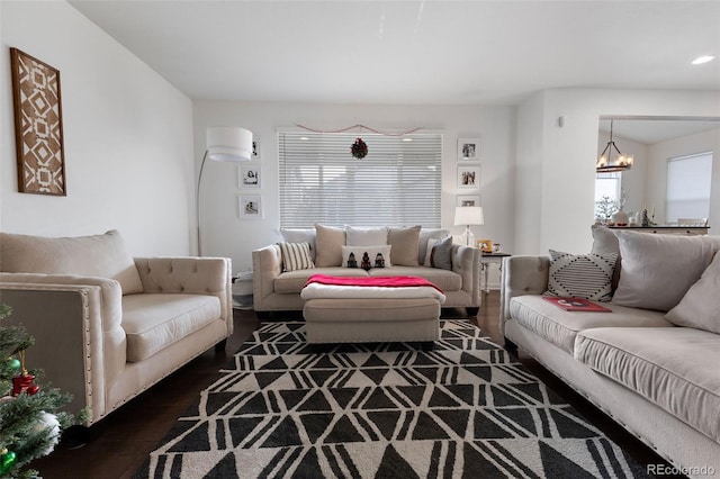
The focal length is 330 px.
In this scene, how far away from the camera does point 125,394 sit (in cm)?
151

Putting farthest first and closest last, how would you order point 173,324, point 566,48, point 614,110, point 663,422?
1. point 614,110
2. point 566,48
3. point 173,324
4. point 663,422

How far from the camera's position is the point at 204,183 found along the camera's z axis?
4234 millimetres

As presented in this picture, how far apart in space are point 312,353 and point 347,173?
103 inches

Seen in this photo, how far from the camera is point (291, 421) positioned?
1.56 m

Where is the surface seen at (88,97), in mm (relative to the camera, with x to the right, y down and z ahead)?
(-2034, -1065, 2465)

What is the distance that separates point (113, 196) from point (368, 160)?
2786 millimetres

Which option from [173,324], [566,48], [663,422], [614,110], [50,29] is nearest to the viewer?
[663,422]

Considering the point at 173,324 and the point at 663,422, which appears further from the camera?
the point at 173,324

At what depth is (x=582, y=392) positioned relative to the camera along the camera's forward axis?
1.61 meters

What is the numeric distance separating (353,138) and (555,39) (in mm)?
2332

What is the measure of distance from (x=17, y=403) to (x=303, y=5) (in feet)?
8.47

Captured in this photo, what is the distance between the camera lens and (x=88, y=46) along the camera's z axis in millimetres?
2471

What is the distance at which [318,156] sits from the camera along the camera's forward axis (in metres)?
4.31

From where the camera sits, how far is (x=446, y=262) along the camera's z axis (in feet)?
11.3

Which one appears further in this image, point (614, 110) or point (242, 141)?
point (614, 110)

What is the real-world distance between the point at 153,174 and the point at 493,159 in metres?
4.04

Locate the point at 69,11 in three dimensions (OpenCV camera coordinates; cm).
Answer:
(-203, -159, 229)

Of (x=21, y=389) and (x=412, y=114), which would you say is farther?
(x=412, y=114)

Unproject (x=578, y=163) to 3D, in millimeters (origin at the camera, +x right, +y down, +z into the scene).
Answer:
(2582, -896, 3885)

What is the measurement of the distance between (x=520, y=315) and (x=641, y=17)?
2.43 m

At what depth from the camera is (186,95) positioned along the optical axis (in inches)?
157

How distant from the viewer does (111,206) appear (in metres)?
2.74
